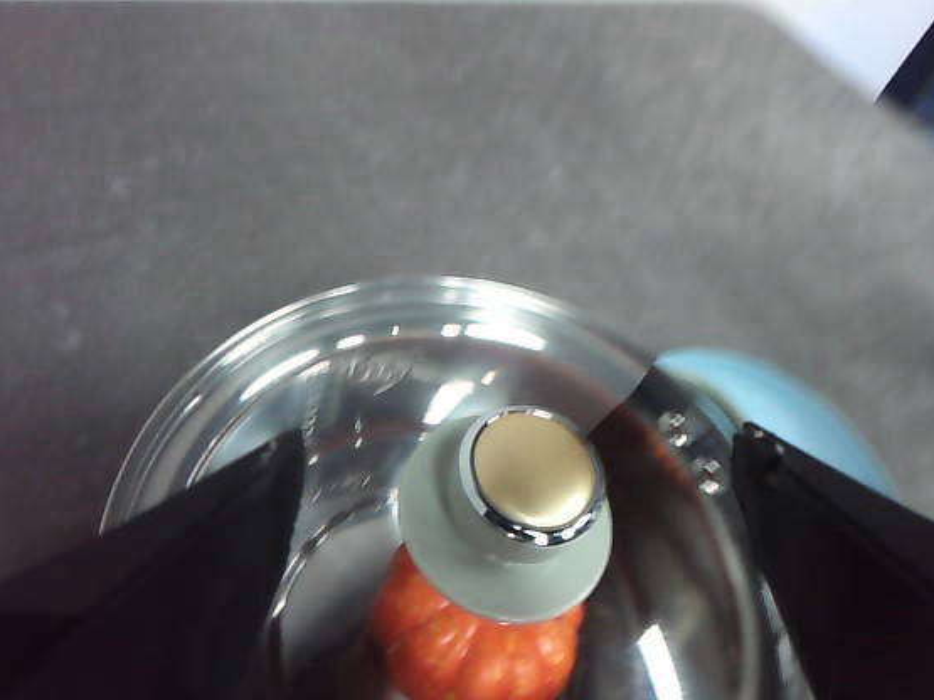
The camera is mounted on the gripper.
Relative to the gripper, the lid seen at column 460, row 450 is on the left.
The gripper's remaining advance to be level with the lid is 81 millimetres.
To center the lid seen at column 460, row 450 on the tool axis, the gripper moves 18 millimetres left and 50 millimetres down.
